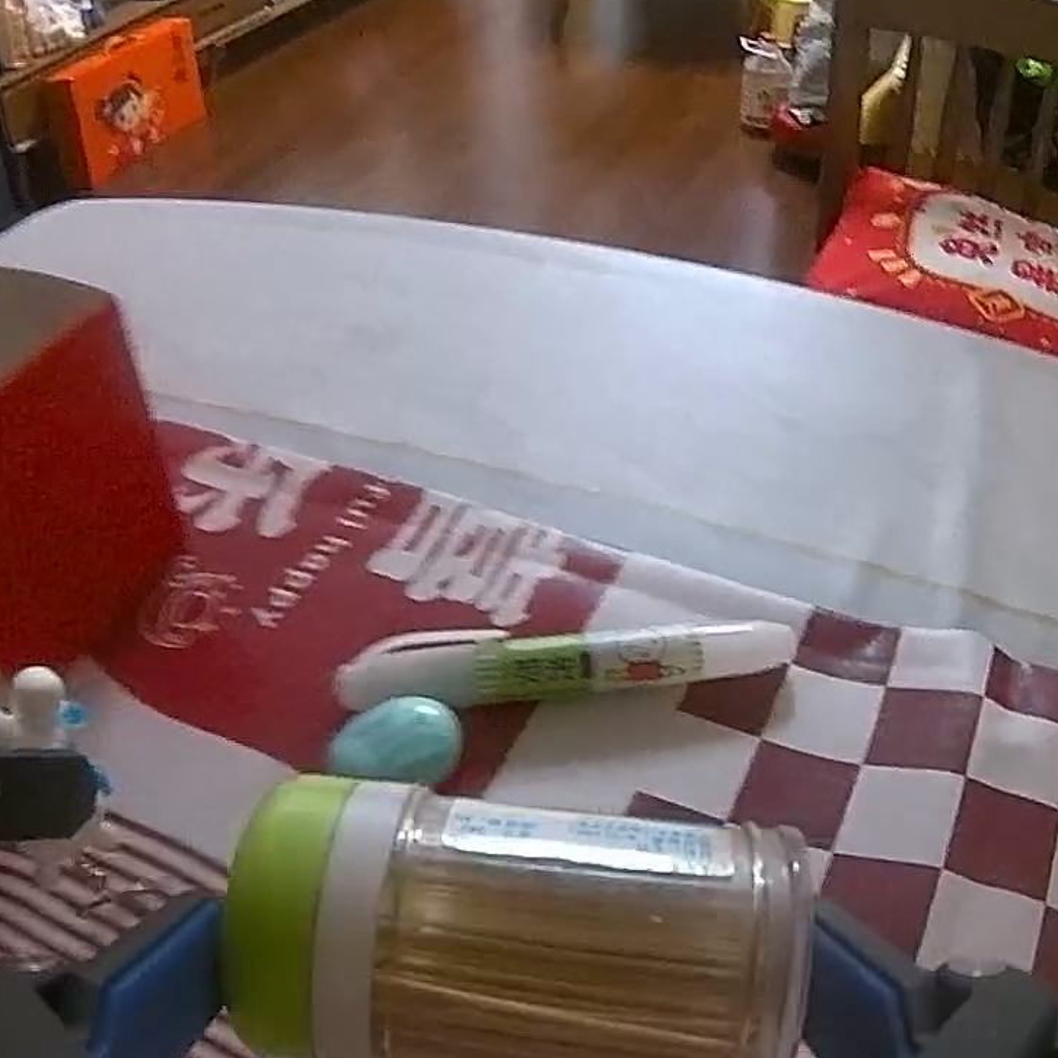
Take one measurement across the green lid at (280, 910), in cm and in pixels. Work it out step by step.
Real span ~ 3.5 cm
Opposite edges: (259, 1051), (301, 777)
Span in pixels = sqrt((301 - 259)**2 + (1051 - 777)**2) = 277 px
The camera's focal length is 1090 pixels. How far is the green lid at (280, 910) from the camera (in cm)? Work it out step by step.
Depth = focal length * real span / span in pixels = 1090 * 3.5 / 277 = 13.8 cm
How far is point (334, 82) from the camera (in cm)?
277.7
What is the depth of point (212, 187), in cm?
231.1
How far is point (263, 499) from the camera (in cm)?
40.7
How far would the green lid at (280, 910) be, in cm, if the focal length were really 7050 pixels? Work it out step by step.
Depth = focal length * real span / span in pixels = 7050 * 3.5 / 277 = 89.1 cm
